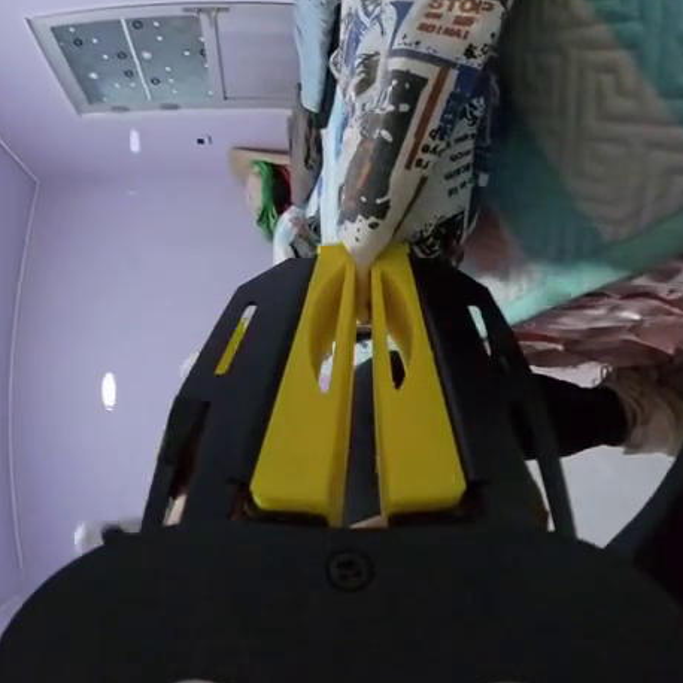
From where this photo was taken, how far away is pixel [146, 160], in m? Answer in JSON. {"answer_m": 2.76}
depth of pixel [151, 369]
Report lengths in m. Answer in JSON. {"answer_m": 2.78}
What distance separates pixel [128, 228] from the camera, in m? Answer in JSON. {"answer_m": 2.87}
Depth of pixel [208, 163] from the viewer, in m? Answer in JSON. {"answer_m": 2.89}
what depth is pixel [39, 233] at
Report lengths in m. Answer in JSON. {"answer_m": 2.77}
